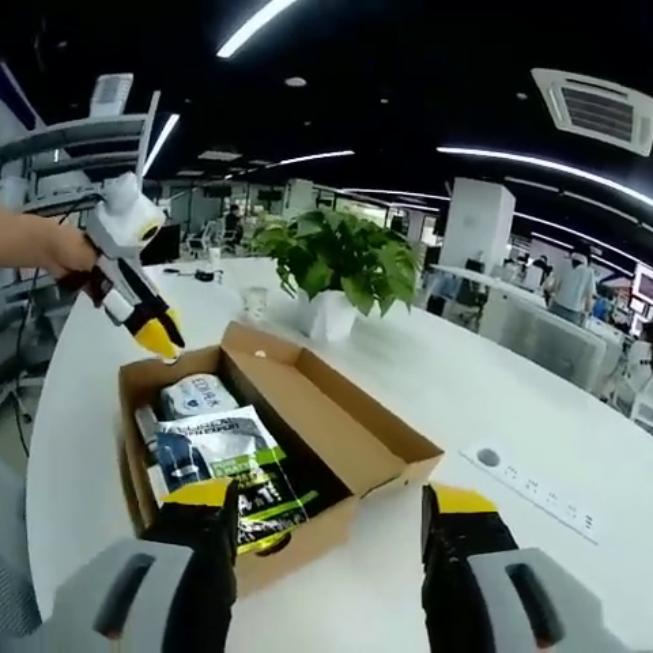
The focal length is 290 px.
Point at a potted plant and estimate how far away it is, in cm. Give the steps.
Position in the image: (344, 264)
Endpoints: (314, 210), (363, 314)
Size in pixels = sqrt((363 - 314)^2 + (314 - 210)^2) = 115 px
Real size: about 24.0 cm
Distance = focal length * real size / size in pixels = 290 * 24.0 / 115 = 60.5 cm
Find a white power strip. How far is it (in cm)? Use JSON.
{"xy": [489, 459], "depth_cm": 36.7}
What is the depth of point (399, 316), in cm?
95.7
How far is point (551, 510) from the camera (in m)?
0.265
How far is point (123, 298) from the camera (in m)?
0.226
